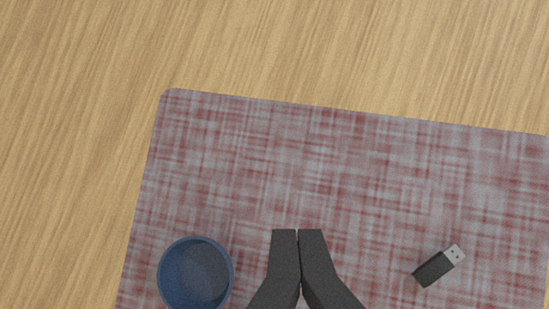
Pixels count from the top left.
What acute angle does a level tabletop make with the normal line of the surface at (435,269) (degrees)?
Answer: 90 deg.
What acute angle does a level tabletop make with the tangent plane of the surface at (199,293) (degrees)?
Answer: 0 deg.
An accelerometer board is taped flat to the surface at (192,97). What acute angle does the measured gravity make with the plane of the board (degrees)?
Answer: 90 deg.
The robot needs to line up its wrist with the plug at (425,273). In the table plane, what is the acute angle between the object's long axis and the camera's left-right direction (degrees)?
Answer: 38 deg.
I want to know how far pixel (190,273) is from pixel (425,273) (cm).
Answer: 19.8cm.
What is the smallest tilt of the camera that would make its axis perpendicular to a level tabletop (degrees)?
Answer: 12 deg.
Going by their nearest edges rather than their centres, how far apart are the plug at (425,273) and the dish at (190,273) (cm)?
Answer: 14.5cm.
